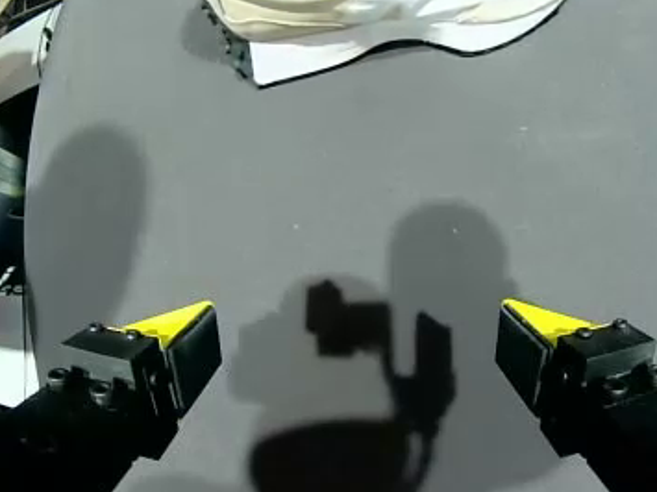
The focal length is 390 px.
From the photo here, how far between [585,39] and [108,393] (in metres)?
0.358

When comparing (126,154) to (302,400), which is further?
(126,154)

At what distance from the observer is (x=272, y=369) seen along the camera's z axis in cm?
24.1

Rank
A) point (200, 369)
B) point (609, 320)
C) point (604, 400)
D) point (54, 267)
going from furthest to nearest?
point (54, 267) > point (609, 320) > point (200, 369) > point (604, 400)

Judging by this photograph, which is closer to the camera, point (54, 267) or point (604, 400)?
point (604, 400)

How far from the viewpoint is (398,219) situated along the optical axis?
0.791 feet

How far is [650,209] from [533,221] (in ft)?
0.336

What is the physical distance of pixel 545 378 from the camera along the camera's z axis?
77 millimetres

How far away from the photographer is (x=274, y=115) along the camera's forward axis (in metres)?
0.259

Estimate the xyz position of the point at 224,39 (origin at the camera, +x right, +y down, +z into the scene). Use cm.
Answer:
(-8.6, -16.0, 27.3)

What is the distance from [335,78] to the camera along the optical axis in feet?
0.842

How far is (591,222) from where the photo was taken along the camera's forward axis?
22.3 cm

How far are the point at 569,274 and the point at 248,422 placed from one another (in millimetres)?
228

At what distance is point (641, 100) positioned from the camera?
0.732ft

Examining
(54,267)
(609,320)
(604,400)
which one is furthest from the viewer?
(54,267)

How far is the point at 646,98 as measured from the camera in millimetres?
222

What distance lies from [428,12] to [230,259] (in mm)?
205

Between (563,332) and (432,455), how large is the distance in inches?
7.23

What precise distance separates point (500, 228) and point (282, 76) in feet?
0.593

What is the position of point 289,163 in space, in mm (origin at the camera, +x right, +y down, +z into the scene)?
(-26, -54, 254)

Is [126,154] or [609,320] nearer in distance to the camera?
[609,320]

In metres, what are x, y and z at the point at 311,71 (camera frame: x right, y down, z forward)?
(-0.013, -0.121, 0.255)

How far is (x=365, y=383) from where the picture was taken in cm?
23.3
